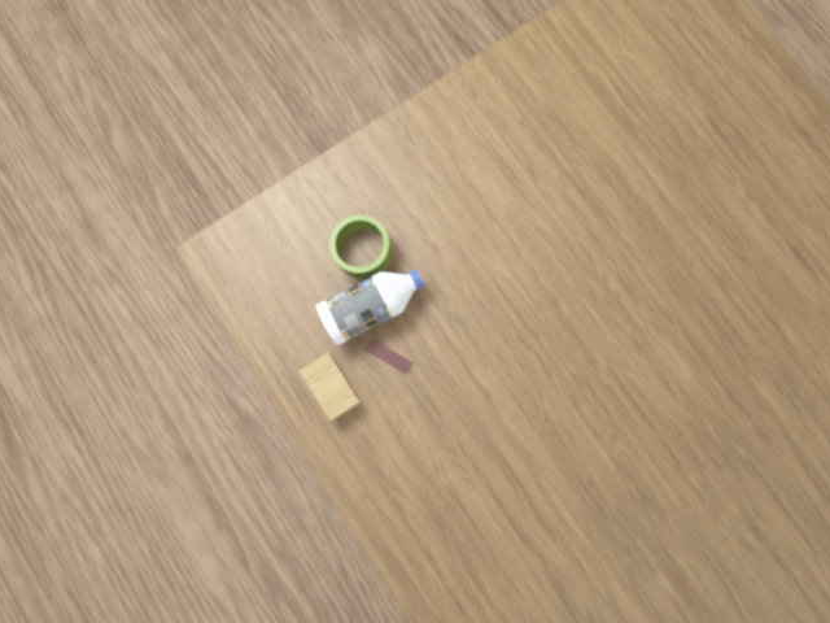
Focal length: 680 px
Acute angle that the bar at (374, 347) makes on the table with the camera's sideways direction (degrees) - 31°
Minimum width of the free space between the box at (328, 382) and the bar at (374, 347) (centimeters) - 4.7 cm
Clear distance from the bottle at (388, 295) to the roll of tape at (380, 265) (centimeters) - 0.8 cm
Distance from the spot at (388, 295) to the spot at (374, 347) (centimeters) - 10.0 cm
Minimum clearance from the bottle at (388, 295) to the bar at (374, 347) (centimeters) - 2.0 cm
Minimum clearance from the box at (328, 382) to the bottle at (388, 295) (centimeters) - 1.8 cm
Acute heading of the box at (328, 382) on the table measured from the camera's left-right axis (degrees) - 57°
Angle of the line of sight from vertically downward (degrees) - 10°
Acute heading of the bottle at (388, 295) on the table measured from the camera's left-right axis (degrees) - 27°
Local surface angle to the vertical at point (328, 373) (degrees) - 90°
